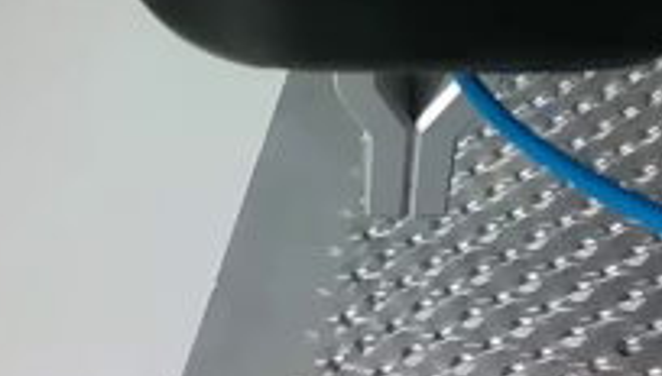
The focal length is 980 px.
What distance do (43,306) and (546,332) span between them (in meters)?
0.219

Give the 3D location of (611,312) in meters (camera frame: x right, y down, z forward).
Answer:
(0.111, 0.049, 0.394)

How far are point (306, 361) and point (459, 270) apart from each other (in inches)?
2.90

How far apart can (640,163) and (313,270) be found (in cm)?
14.9

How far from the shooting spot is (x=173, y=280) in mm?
438

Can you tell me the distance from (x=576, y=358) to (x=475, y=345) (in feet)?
0.128

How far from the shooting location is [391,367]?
39.8 centimetres

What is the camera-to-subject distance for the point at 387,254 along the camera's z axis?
0.425 m

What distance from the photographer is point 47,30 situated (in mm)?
534

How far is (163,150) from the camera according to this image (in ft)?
1.591

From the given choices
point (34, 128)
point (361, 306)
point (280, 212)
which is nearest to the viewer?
point (361, 306)

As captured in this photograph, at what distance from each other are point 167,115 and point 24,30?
0.350 feet

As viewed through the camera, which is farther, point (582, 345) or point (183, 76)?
point (183, 76)

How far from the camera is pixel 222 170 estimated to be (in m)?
0.473

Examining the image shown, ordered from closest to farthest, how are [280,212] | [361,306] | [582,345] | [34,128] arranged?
[582,345]
[361,306]
[280,212]
[34,128]

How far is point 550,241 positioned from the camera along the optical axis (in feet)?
1.359

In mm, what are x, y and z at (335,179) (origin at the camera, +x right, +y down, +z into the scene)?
(2, -4, 448)

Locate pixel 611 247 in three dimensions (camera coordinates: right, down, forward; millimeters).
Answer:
(116, 25, 408)

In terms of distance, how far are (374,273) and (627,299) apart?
4.06 inches

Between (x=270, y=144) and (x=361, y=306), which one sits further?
(x=270, y=144)

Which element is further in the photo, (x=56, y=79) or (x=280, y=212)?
(x=56, y=79)

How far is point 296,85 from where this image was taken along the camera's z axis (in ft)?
1.577

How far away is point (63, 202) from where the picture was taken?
474mm
